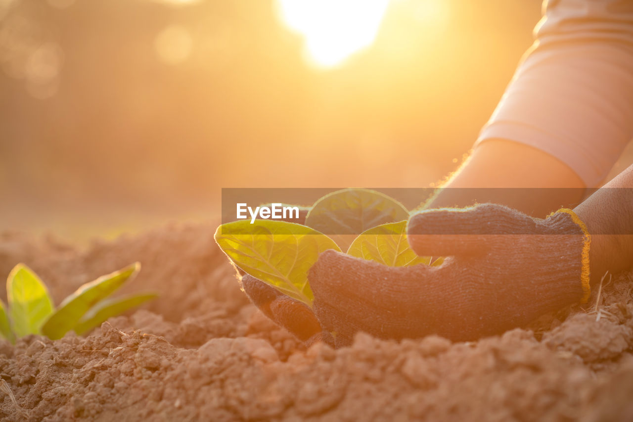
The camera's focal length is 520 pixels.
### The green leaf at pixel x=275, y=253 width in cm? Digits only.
3.8

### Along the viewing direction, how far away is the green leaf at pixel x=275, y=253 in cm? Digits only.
32.2

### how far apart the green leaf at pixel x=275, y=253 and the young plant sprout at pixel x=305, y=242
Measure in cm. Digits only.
2.0

